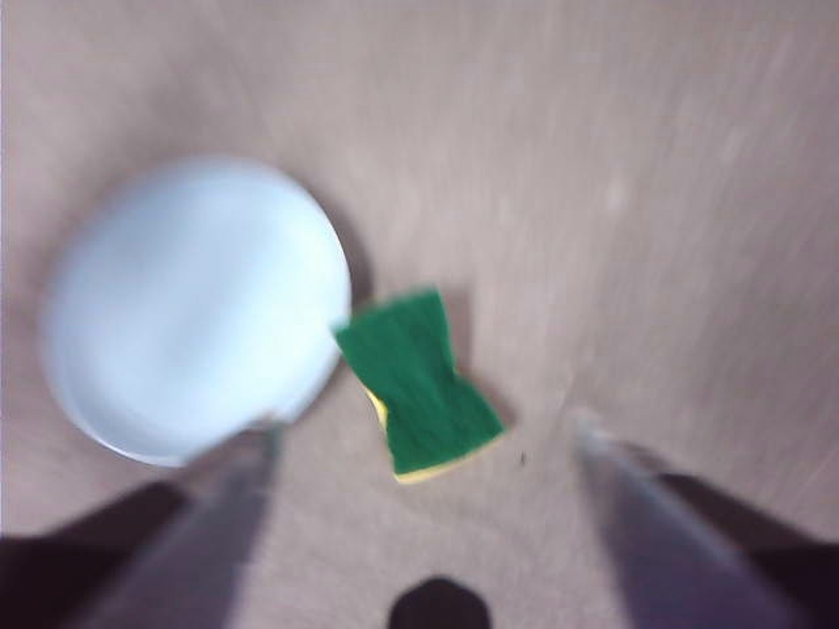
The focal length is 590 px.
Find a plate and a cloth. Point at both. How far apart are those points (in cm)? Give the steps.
Plate: at (193, 307), depth ≈ 39.7 cm
Cloth: at (421, 383), depth ≈ 33.0 cm
Gap in the image plane ≈ 16.0 cm
Depth gap = 39.7 - 33.0 = 6.7 cm
Total distance = sqrt(gap in the image plane^2 + depth gap^2) = sqrt(16.0^2 + 6.7^2) = 17.3 cm
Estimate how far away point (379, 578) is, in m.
0.34
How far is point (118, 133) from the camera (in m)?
0.46
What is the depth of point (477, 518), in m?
0.34
